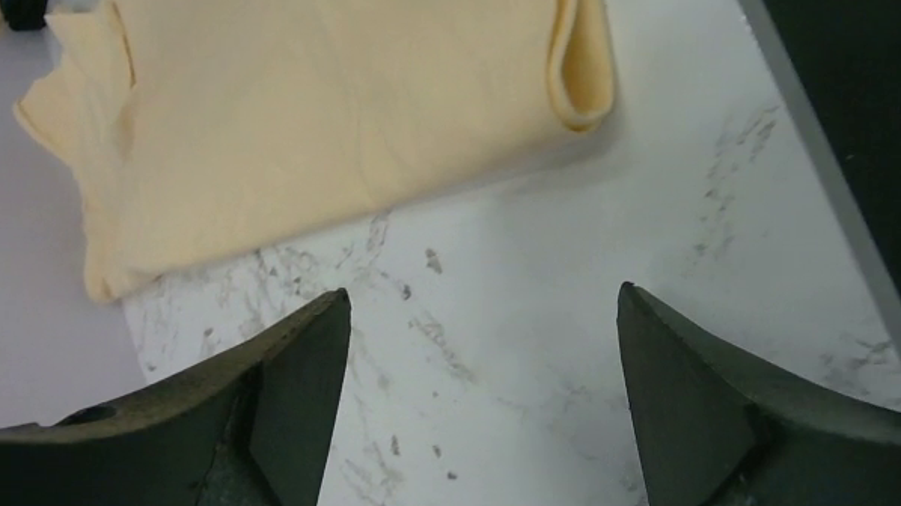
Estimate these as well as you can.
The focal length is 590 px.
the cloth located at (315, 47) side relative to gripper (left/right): Left.
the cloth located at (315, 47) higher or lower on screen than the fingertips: Higher.
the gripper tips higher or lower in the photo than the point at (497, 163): Lower.
